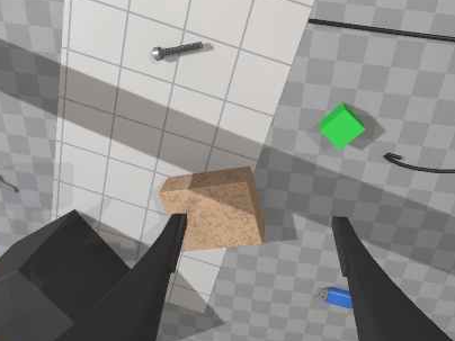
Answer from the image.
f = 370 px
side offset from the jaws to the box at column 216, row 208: Left: 42mm.
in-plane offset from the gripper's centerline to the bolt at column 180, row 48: Left: 69mm, up: 14mm.
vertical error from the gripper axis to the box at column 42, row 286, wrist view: Down: 186mm.
